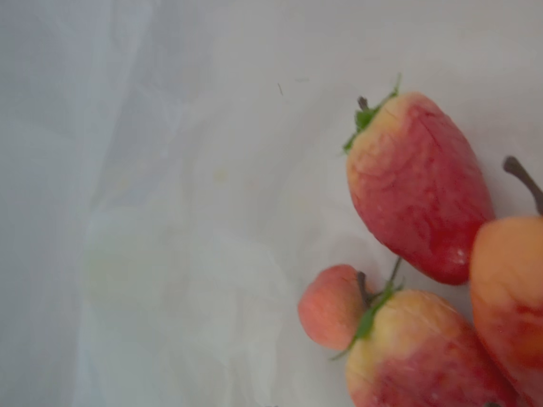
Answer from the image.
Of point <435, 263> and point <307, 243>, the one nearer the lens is point <435, 263>.
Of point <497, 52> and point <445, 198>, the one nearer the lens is point <445, 198>.
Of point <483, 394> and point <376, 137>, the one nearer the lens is point <483, 394>.
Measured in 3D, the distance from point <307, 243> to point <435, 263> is 0.097 m.
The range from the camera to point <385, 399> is 0.103 m.
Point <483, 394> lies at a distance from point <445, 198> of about 0.062 m.
